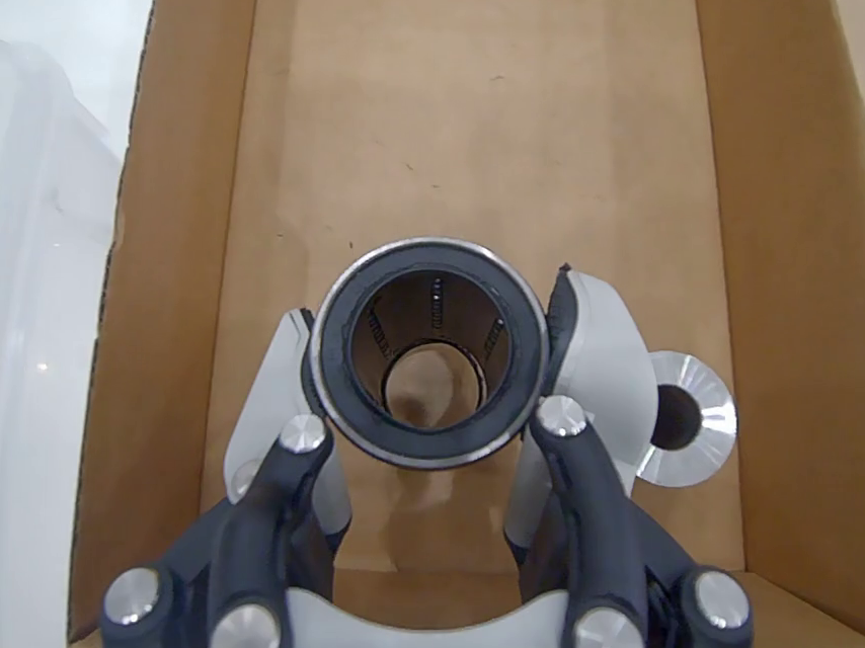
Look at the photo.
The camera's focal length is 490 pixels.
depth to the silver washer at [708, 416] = 13.4 centimeters
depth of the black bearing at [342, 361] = 10.4 centimeters
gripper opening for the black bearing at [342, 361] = 5.1 centimeters
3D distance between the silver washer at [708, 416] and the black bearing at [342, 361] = 10.3 centimeters
